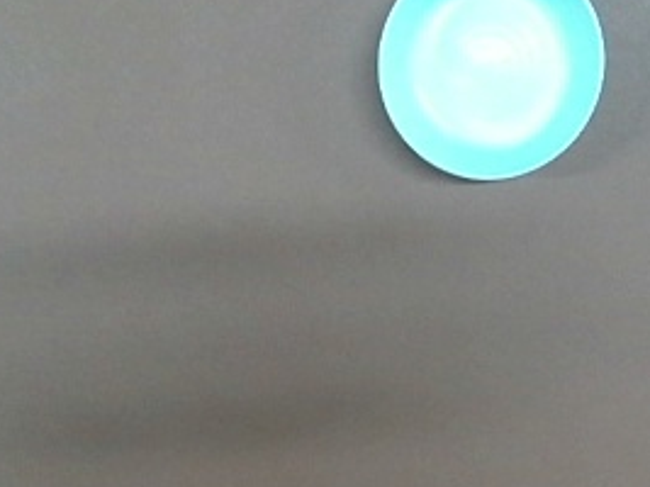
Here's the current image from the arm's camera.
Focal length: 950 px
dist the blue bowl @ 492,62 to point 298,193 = 13.7 centimetres
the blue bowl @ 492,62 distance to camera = 54.6 centimetres
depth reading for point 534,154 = 53.7 centimetres
